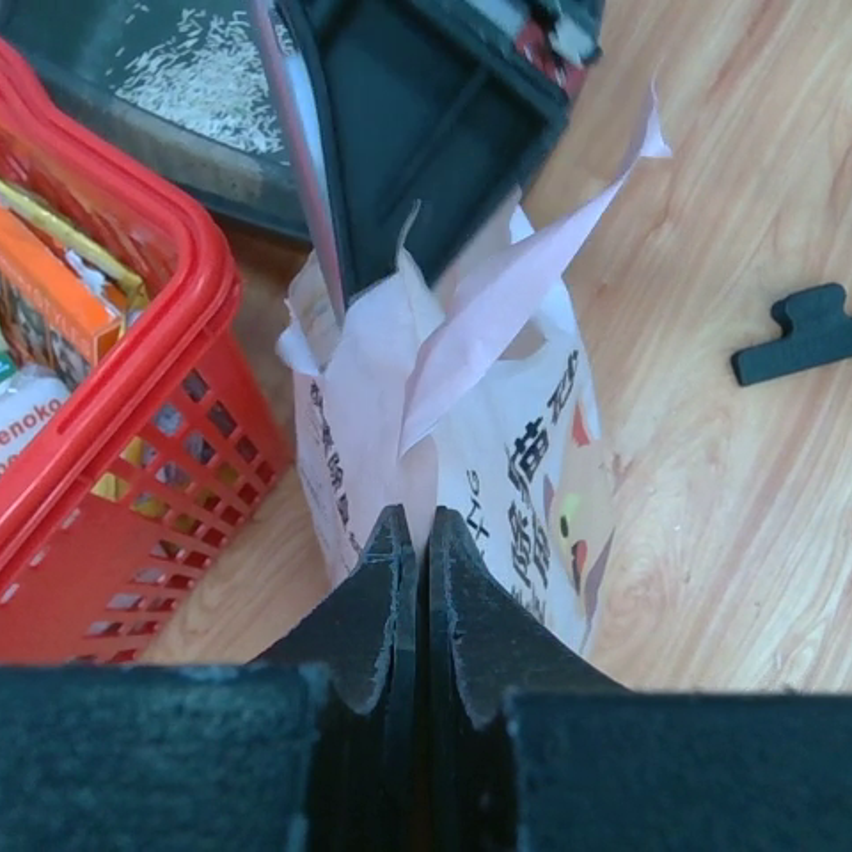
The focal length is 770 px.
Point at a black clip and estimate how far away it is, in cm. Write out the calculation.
Pixel: (828, 336)
Opposite edges: (806, 289), (826, 363)
Size in pixels = sqrt((826 - 806)**2 + (363 - 289)**2) = 77 px
Real size ~ 4.3 cm
Distance from the camera = focal length * real size / size in pixels = 770 * 4.3 / 77 = 43.0 cm
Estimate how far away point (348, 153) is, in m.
0.194
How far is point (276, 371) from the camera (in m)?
0.470
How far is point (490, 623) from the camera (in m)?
0.090
